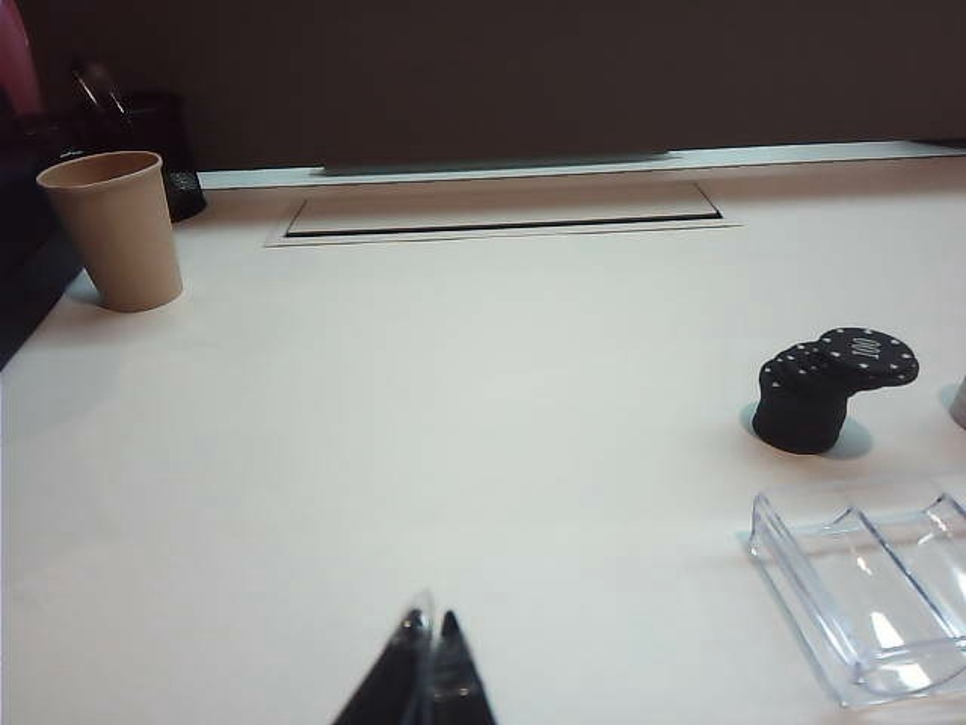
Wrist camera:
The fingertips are 136 millimeters off the work surface.
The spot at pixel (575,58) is 110 millimeters above the work surface.
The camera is 218 millimeters above the work surface.
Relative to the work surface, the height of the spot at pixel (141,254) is 40 millimeters.
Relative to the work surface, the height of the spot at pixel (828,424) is 16 millimeters.
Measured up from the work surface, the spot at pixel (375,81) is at 99 millimeters.
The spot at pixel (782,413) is 21 millimeters above the work surface.
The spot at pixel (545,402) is 0 millimeters above the work surface.
